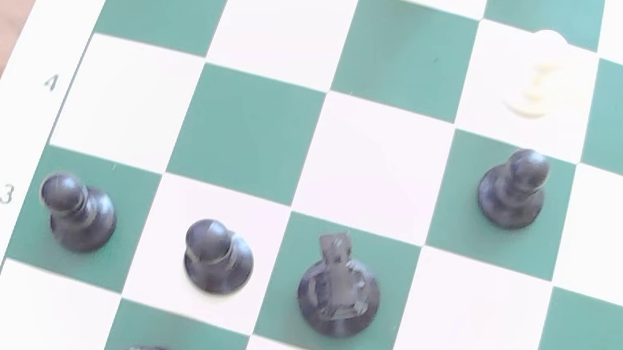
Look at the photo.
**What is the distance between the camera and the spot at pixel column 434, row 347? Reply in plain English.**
9.7 inches.

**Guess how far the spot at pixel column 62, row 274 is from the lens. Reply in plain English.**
Around 9.9 inches.

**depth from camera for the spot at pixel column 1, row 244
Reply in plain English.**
10.0 inches or so.

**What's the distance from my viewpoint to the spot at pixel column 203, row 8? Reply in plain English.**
Somewhere near 10.5 inches.

